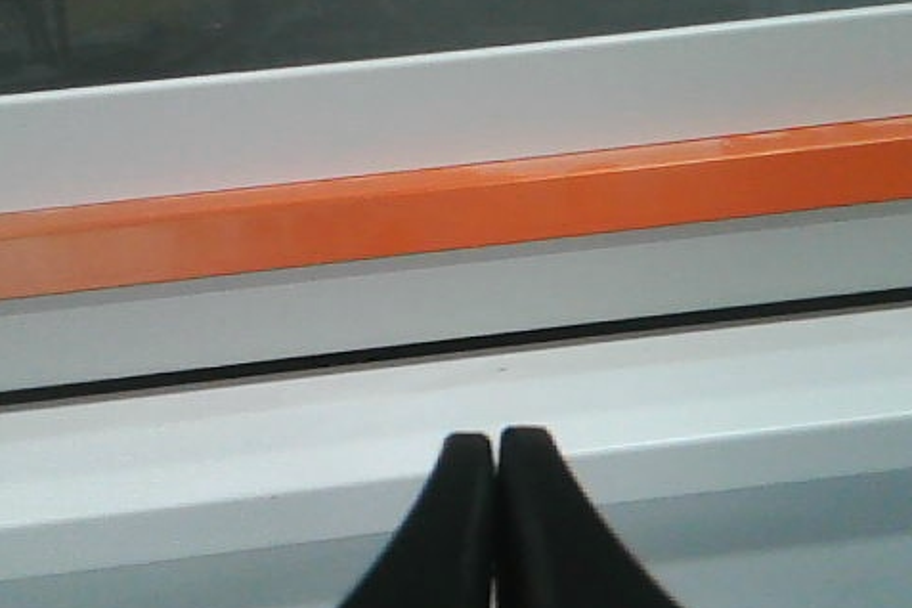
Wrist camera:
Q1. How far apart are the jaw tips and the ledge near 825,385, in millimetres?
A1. It measures 206 mm.

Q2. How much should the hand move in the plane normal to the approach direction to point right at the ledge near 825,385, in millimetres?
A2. It's 107 mm right and 75 mm down.

